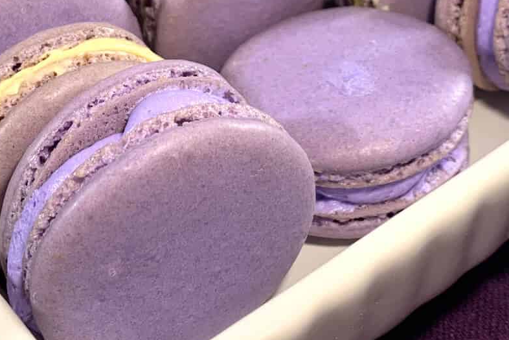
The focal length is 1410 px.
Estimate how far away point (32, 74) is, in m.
0.217
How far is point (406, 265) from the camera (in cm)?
20.8
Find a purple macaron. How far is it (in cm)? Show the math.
Location: (152, 217)
Edges: (31, 326), (266, 116)
Size in pixels = √((266 − 31)² + (326 − 116)²) = 315 px
Real size ≈ 4.5 cm
Depth = focal length × real size ÷ size in pixels = 1410 × 4.5 ÷ 315 = 20.1 cm
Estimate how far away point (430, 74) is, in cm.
24.0
